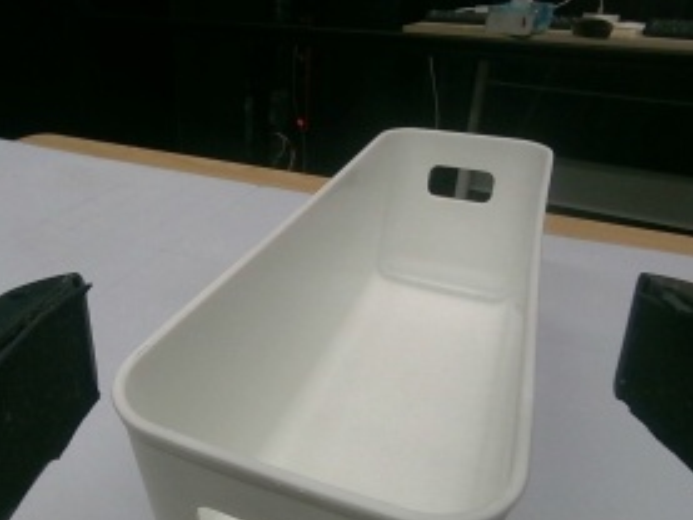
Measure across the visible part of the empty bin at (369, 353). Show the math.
Actual size ≈ 10.2 cm
Opposite edges: (149, 341), (534, 370)
Apparent size = √((534 − 149)² + (370 − 341)²) = 386 px
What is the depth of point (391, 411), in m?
0.260
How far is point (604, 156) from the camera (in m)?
1.608
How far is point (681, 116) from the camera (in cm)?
149.1
